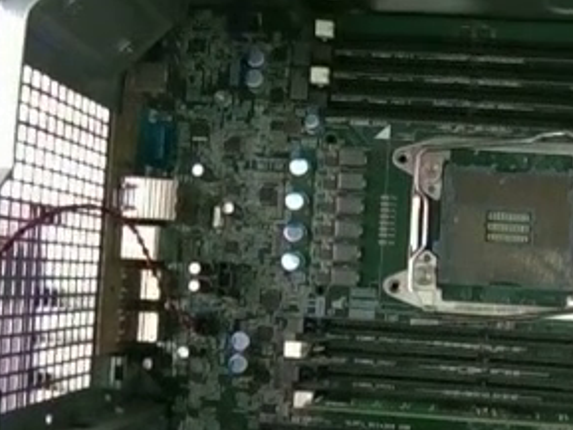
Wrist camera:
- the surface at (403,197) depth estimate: 13.2 inches
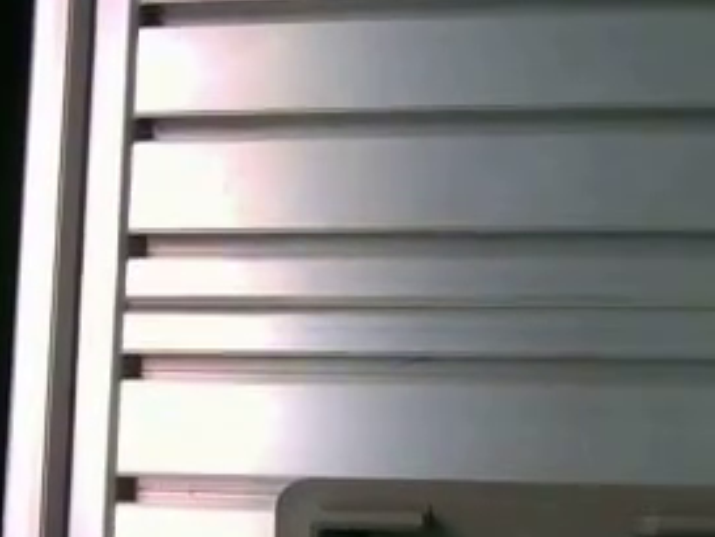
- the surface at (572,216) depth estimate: 12.8 inches
